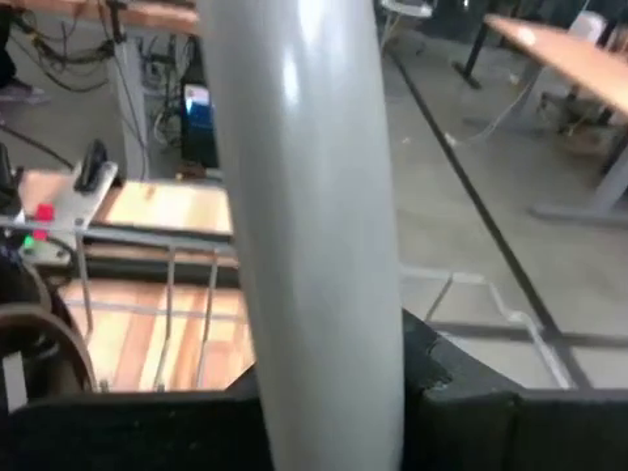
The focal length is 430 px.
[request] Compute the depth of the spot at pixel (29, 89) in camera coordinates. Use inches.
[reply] about 93.0 inches
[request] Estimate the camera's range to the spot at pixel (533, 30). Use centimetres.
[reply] about 290.8 centimetres
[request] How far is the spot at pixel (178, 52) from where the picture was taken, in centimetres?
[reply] about 249.7 centimetres
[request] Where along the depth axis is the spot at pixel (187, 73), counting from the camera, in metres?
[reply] about 1.847 metres
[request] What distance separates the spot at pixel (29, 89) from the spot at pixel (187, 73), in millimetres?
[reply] about 1160 millimetres
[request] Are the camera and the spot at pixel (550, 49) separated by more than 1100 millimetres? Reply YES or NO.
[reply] YES
